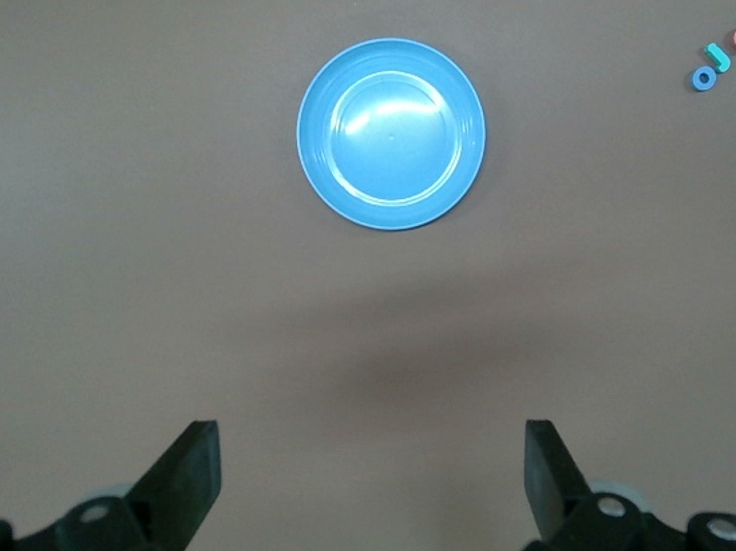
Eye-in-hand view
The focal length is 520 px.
| claw tip to the blue plate located at (x=391, y=134) distance | 430 mm |
